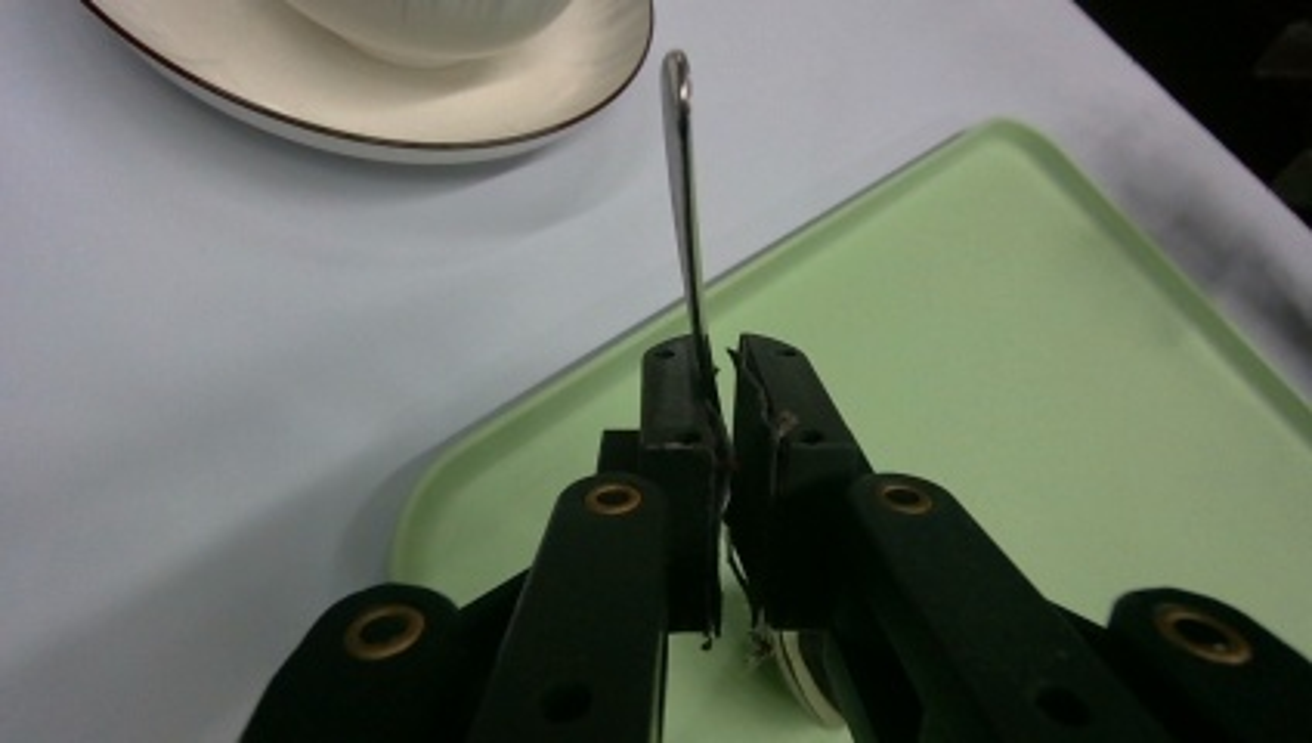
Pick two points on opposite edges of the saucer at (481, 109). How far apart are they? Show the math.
Actual size ≈ 12.7 cm
Opposite edges: (174, 82), (629, 82)
Size in the image = 629 - 174 = 455 px
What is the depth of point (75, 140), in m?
0.18
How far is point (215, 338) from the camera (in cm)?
17.2
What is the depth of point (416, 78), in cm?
22.0
